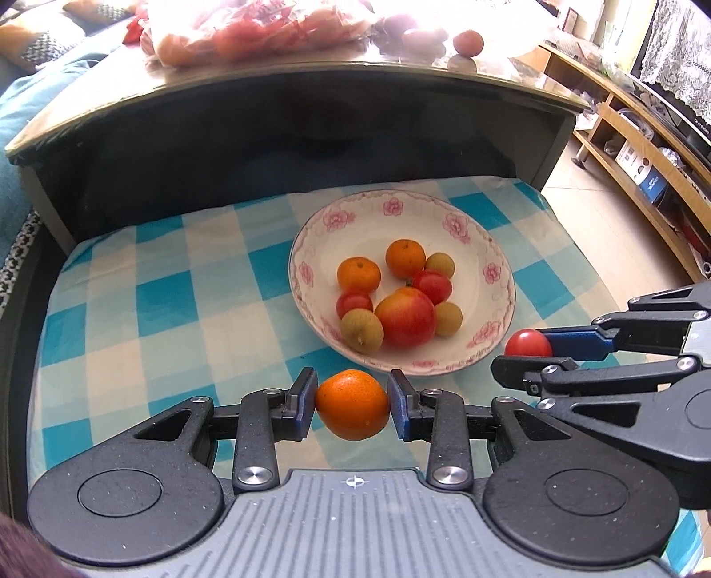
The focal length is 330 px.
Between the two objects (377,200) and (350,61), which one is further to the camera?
(377,200)

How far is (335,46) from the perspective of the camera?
24.1 centimetres

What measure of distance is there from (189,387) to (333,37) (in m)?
0.317

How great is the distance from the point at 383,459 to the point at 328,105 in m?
0.286

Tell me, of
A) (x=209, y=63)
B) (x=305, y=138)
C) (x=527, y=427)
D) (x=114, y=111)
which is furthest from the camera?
(x=305, y=138)

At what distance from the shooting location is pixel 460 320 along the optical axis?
24.2 centimetres

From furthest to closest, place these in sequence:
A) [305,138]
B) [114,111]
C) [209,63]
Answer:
1. [305,138]
2. [209,63]
3. [114,111]

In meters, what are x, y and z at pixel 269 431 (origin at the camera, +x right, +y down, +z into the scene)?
(-0.023, 0.034, 0.081)

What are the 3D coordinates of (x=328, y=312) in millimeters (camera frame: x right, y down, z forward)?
(-20, 8, 247)

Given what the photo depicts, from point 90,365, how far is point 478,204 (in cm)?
42.2

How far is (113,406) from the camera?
193 millimetres

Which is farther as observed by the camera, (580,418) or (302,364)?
(302,364)

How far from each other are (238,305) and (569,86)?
168.2 cm

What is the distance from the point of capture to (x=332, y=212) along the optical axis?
0.935 feet

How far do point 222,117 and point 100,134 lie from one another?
11.4 cm

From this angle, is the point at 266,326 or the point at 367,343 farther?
the point at 266,326

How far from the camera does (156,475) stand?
0.054m

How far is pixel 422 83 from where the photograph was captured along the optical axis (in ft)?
0.807

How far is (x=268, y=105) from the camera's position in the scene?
238 mm

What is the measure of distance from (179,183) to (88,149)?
0.339 ft

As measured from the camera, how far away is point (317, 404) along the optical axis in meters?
0.136

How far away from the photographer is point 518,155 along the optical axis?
0.362 m

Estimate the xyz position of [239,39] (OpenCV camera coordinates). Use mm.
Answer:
(-89, -202, 184)
